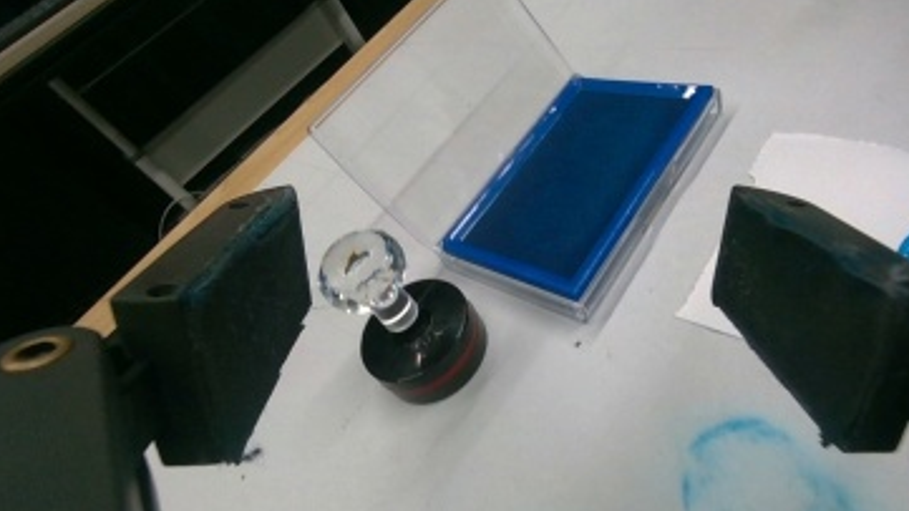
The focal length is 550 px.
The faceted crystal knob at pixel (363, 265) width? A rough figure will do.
0.03 m
